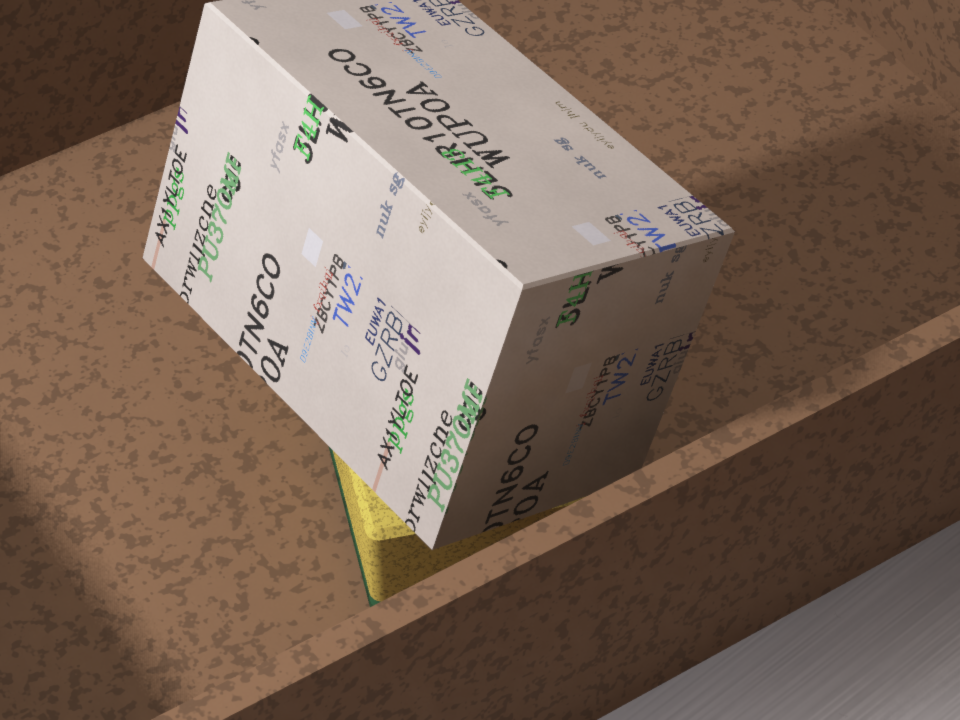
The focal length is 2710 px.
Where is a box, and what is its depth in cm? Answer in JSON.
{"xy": [430, 253], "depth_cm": 59.5}
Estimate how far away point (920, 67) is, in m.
0.808
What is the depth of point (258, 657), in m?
0.666
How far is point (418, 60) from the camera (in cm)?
64.1
